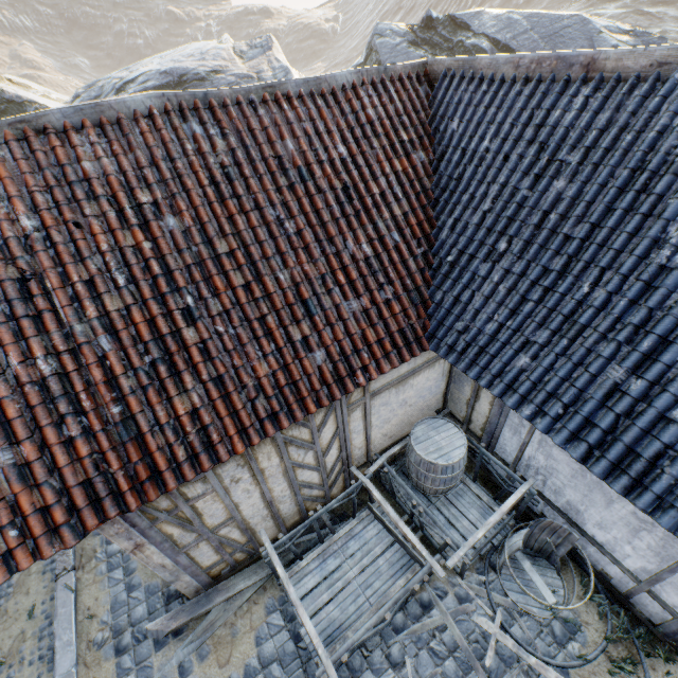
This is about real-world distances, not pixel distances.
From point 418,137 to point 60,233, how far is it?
514 centimetres

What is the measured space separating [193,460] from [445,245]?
439 centimetres

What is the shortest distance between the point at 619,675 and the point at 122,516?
637 cm

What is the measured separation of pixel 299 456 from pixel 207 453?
1.46 metres

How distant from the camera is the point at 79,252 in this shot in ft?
12.0

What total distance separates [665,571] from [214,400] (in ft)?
18.8

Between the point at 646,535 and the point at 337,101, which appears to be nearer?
the point at 646,535

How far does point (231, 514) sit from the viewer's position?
15.3 feet

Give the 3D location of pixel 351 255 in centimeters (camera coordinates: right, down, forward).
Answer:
(17, -116, 473)

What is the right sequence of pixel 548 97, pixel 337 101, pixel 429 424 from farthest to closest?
pixel 429 424 > pixel 337 101 > pixel 548 97

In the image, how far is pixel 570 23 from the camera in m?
15.7

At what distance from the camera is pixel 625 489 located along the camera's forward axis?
3.12 metres

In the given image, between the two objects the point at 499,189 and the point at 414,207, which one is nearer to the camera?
the point at 499,189

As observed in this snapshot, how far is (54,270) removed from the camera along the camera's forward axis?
3564mm

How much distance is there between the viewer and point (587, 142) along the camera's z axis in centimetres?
388

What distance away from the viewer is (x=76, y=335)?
350 centimetres

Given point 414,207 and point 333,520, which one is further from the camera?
point 333,520

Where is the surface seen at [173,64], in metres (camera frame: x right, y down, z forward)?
(-8.93, -14.80, 18.25)

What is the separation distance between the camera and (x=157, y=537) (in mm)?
4031

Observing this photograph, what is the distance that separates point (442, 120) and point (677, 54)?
9.13 feet

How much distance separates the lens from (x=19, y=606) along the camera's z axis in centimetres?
540

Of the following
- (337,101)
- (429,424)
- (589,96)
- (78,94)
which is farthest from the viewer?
(78,94)

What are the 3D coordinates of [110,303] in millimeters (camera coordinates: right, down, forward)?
(-2458, -382, 3650)
